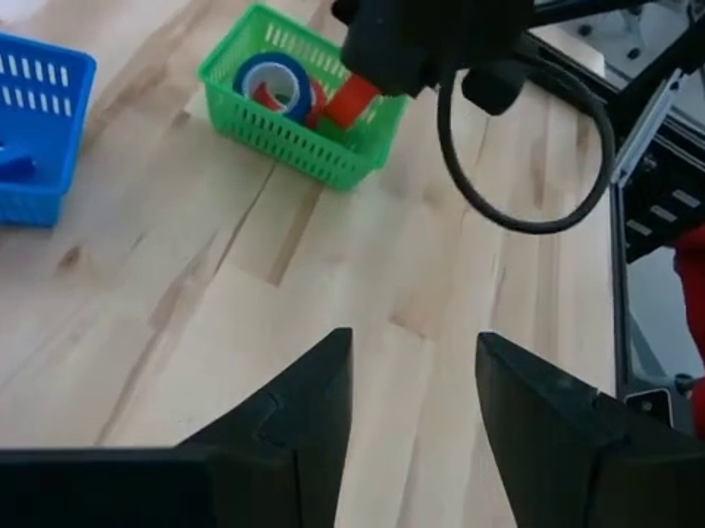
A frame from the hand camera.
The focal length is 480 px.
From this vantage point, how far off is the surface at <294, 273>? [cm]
40.6 cm
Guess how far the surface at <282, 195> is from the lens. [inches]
17.2 in
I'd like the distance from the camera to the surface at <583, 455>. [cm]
6.0 cm
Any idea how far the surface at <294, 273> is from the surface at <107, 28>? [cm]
28.8 cm
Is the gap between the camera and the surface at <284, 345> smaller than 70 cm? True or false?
True
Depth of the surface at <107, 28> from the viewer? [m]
0.445 m
